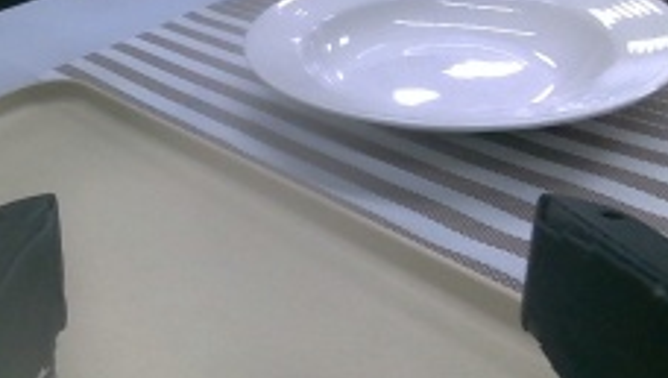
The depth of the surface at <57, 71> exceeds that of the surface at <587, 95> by 11.3 cm.
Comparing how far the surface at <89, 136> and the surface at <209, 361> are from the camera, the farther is the surface at <89, 136>.
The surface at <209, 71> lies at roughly 38.7 cm from the camera.
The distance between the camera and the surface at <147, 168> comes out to 29.4 cm.
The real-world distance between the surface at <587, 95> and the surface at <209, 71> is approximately 21.0 cm.
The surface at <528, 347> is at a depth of 20.3 cm.
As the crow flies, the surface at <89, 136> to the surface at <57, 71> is 10.9 cm.
